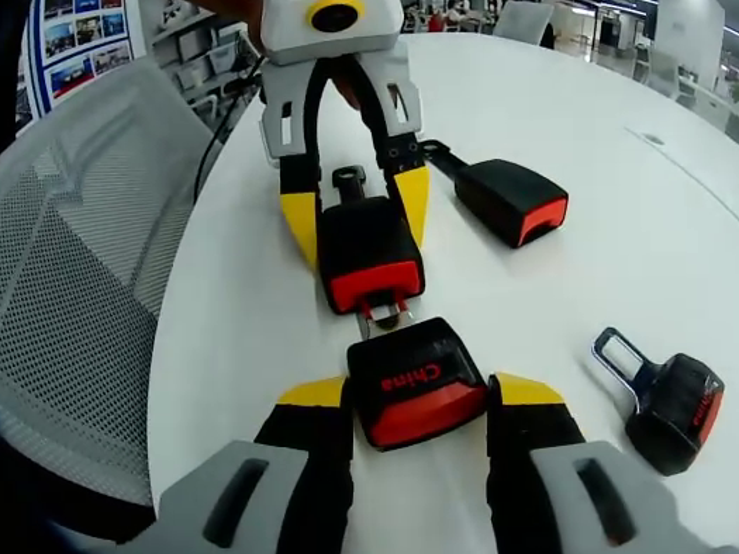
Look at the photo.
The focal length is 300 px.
Question: Which is more close to camera, pixel (314, 402) or pixel (313, 290)?
Answer: Going with pixel (314, 402).

Question: Which is more close to camera, pixel (320, 378) or pixel (442, 125)?
Answer: Going with pixel (320, 378).

Question: Which is more close to camera, pixel (605, 41) or pixel (546, 76)?
Answer: Going with pixel (546, 76).

Question: Where along the depth axis is pixel (320, 397), counting from the camera?
Answer: Looks like 3.8 inches.

